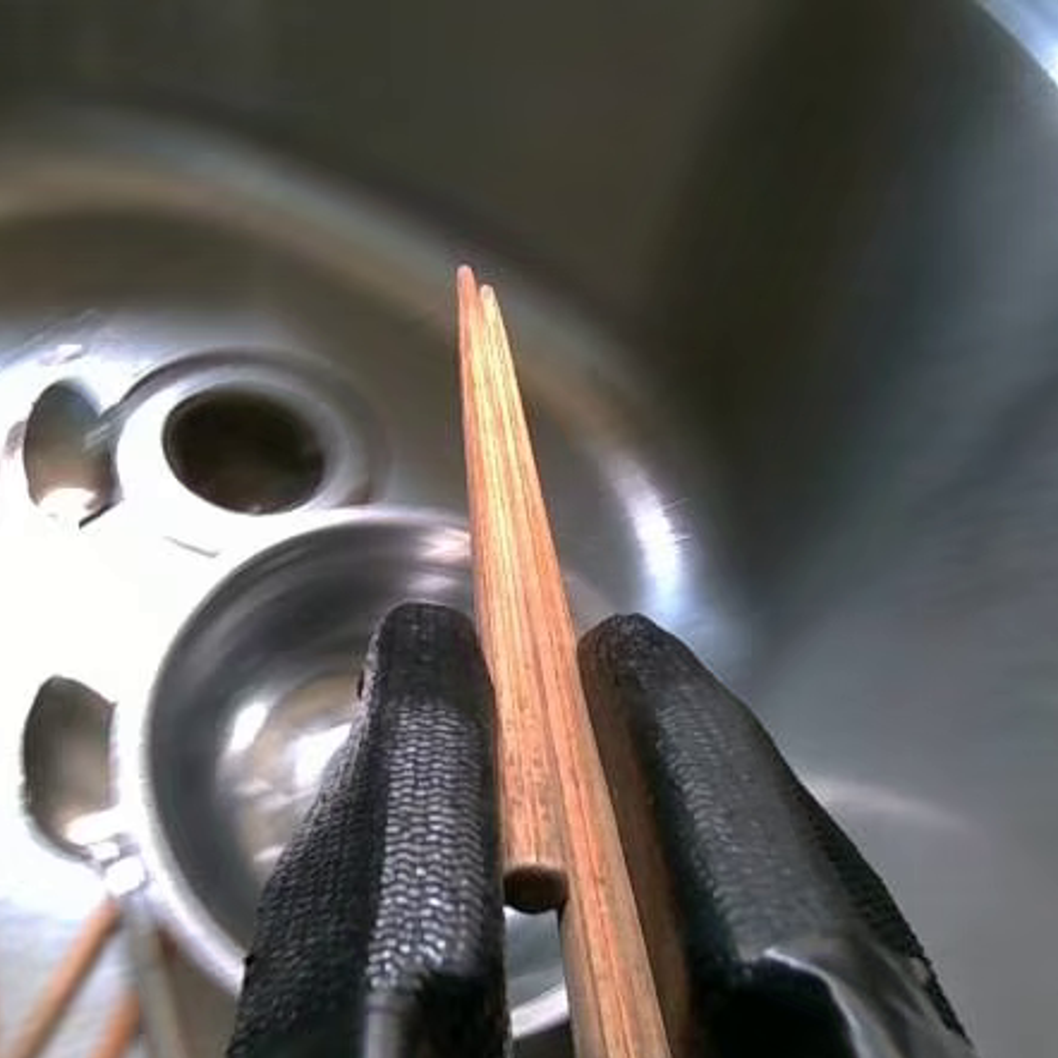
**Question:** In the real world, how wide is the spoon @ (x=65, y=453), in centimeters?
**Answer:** 2.9

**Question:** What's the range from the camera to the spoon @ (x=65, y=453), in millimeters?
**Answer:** 363

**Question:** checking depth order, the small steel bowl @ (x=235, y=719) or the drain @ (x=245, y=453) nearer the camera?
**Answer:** small steel bowl

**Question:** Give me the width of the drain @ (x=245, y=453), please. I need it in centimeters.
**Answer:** 6.7

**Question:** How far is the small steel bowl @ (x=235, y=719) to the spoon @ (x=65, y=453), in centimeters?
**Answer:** 13.8

